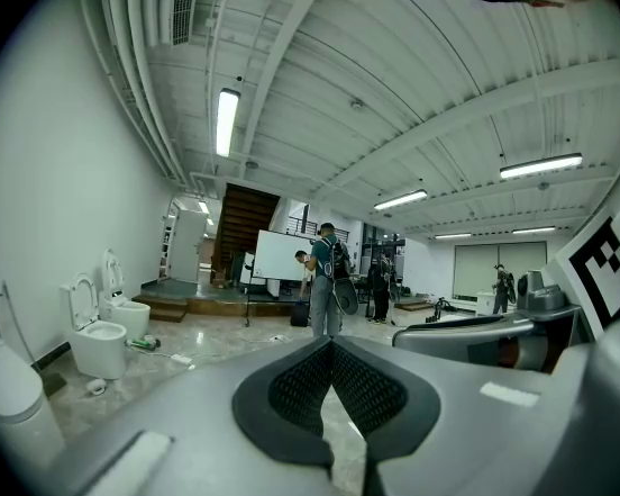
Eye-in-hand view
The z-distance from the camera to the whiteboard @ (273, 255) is 280.9 cm.
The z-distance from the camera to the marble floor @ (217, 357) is 143.0 cm.
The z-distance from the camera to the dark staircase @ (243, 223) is 383.6 cm.
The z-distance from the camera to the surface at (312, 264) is 189.0 cm.
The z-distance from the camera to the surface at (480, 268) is 329.0 cm.
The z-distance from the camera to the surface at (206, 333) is 187.6 cm.
